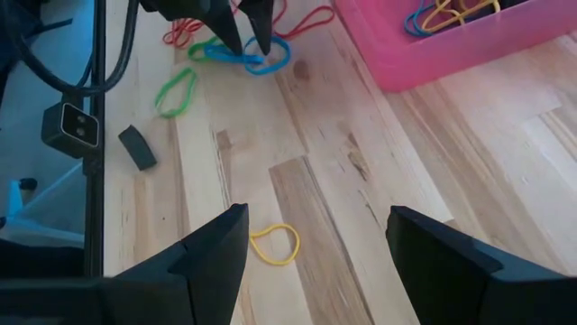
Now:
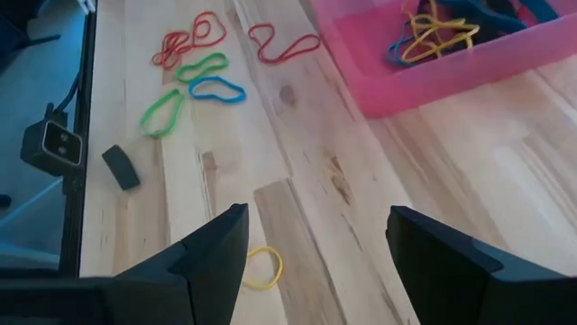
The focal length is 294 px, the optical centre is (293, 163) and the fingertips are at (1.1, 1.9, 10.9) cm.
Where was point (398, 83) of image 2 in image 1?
[418, 54]
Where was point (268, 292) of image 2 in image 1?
[285, 267]
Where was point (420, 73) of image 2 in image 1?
[442, 42]
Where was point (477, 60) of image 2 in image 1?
[505, 25]
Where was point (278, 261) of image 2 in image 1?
[295, 237]
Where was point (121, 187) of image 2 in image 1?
[138, 167]
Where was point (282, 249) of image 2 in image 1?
[299, 226]
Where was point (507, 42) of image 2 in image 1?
[537, 5]
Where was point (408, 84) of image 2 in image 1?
[429, 55]
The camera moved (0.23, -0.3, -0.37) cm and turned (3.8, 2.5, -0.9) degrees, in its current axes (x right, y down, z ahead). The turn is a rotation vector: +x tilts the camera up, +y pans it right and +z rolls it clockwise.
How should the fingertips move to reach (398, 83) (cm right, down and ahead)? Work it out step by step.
In image 1: (418, 54)
Lens distortion: small
Without the rotation = (418, 54) rotated by (-3.8, -2.5, 0.9) degrees = (402, 79)
Parallax in x = 402 − 398 = 4 px, too small to triangulate
Depth ≈ 24.9 cm
Right of the camera = (x − centre x) × depth ÷ focal length = (398 − 293) × 24.9 ÷ 294 = 8.9 cm
Down from the camera = (y − centre y) × depth ÷ focal length = (83 − 163) × 24.9 ÷ 294 = -6.8 cm
Offset = (right, down, depth) − fingertips = (8.9, -6.8, 24.9) − (1.1, 1.9, 10.9) = (7.8, -8.7, 14.0) cm
Between the fingers? no
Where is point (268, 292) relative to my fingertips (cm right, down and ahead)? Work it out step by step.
In image 1: (285, 267)
Lens distortion: small
Without the rotation = (285, 267) rotated by (-3.8, -2.5, 0.9) degrees = (270, 290)
Parallax in x = 270 − 268 = 2 px, too small to triangulate
Depth ≈ 24.1 cm
Right of the camera = (x − centre x) × depth ÷ focal length = (268 − 293) × 24.1 ÷ 294 = -2.0 cm
Down from the camera = (y − centre y) × depth ÷ focal length = (292 − 163) × 24.1 ÷ 294 = 10.6 cm
Offset = (right, down, depth) − fingertips = (-2.0, 10.6, 24.1) − (1.1, 1.9, 10.9) = (-3.1, 8.7, 13.2) cm
Between the fingers? no
